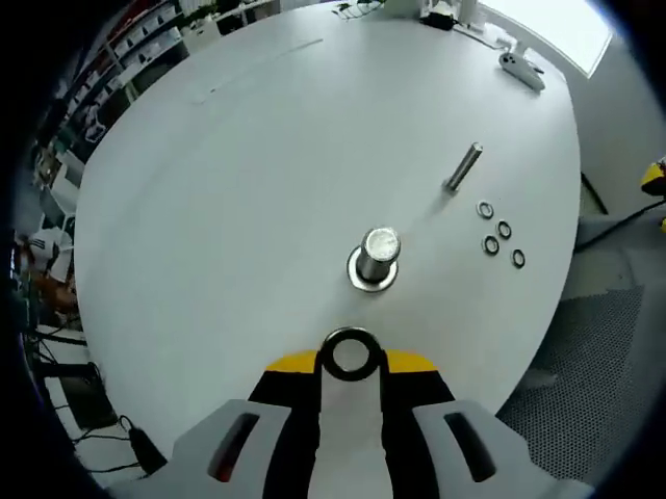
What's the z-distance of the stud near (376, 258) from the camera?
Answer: about 102 mm
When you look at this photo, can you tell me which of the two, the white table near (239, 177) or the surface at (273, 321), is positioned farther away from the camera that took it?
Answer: the white table near (239, 177)
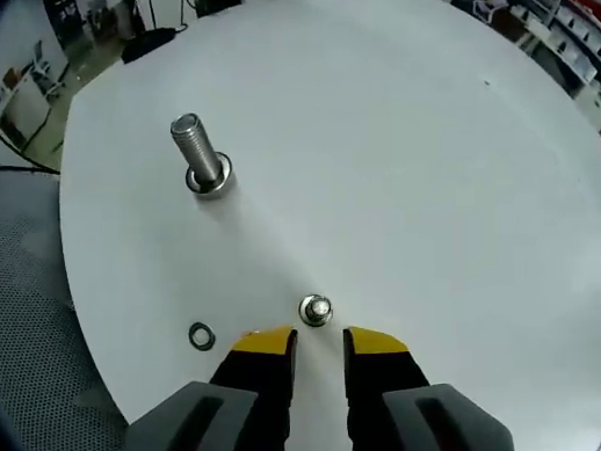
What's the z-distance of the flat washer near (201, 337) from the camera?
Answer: about 142 mm
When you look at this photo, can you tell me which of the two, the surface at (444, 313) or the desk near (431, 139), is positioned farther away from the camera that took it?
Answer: the desk near (431, 139)
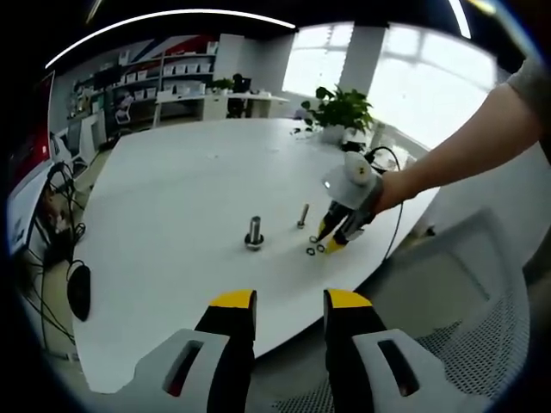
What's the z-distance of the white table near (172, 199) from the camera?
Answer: about 394 mm
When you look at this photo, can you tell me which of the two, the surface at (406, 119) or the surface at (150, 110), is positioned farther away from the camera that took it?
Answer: the surface at (150, 110)
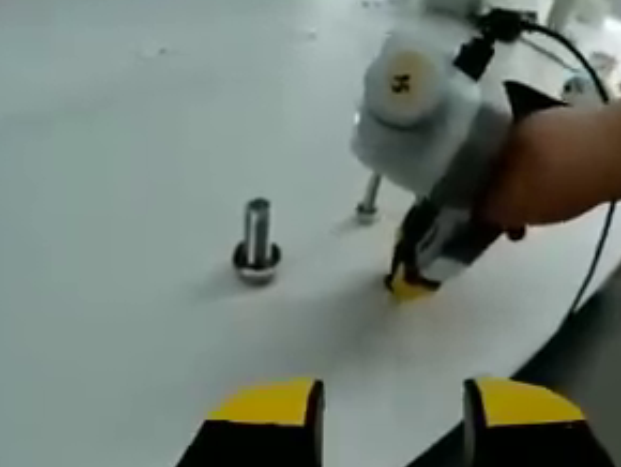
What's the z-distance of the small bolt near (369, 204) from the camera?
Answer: about 405 mm
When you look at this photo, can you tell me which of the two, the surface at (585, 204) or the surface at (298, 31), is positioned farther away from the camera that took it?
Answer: the surface at (298, 31)
